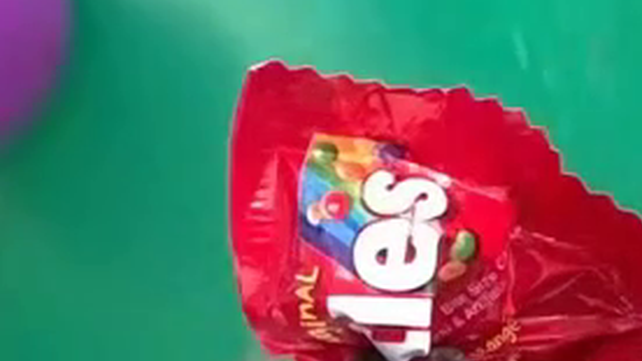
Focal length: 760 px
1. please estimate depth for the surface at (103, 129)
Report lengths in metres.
0.347 metres
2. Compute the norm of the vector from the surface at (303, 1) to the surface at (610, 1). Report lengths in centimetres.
12.2 centimetres
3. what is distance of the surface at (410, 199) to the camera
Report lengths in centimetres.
10.0 centimetres
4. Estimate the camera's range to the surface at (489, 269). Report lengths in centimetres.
10.0 centimetres
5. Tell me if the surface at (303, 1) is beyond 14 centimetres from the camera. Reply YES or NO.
YES
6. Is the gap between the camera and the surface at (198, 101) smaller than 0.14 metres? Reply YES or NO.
NO
